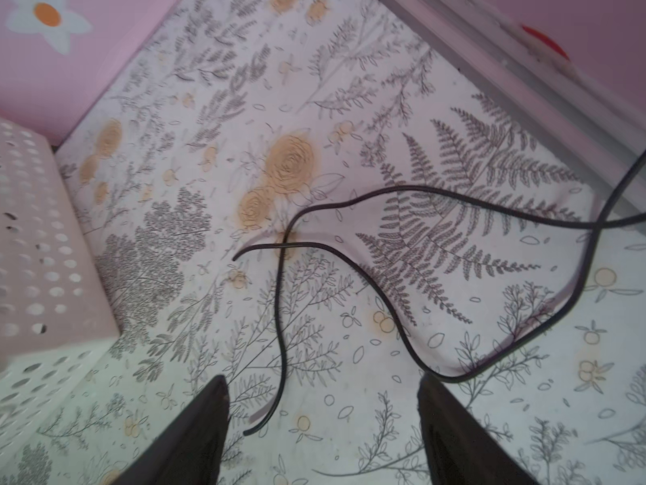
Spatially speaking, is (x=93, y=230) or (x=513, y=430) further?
(x=93, y=230)

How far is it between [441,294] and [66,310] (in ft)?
0.878

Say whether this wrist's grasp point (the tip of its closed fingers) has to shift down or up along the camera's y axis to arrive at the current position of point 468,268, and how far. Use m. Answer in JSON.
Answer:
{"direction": "up", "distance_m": 0.035}

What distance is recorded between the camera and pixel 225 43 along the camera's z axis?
0.240 metres

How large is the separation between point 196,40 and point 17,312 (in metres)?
0.249

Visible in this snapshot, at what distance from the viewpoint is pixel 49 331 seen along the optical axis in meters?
0.189

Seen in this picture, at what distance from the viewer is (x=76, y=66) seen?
29.8 centimetres

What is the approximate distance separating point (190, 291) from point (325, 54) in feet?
0.656

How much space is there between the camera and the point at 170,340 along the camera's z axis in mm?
217

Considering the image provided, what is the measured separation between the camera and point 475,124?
158 mm

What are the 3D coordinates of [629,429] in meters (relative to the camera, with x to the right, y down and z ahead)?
(0.134, 0.076, 0.119)

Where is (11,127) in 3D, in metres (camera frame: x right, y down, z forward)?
(-0.326, -0.113, 0.283)

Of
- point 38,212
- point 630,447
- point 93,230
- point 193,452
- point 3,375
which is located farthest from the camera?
point 93,230

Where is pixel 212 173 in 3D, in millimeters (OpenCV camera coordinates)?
(-91, -54, 225)

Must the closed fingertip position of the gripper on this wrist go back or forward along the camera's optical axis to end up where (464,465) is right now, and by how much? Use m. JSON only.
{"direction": "back", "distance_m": 0.029}

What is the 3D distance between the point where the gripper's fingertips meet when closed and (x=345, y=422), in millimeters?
85

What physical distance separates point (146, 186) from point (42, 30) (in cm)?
18.8

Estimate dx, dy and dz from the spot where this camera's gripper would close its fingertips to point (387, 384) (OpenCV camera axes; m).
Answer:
(0.037, 0.027, 0.061)

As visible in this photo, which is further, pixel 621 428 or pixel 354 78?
pixel 354 78

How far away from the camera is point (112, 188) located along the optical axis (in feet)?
0.877

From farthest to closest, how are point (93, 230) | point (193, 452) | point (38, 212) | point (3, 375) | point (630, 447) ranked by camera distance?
point (93, 230), point (38, 212), point (3, 375), point (630, 447), point (193, 452)

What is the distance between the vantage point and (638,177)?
135 mm

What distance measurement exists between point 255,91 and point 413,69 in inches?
4.88

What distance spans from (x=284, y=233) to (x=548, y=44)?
0.213 m

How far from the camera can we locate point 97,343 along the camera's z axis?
0.708 ft

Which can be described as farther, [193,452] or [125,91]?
[125,91]

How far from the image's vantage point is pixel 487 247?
0.147 metres
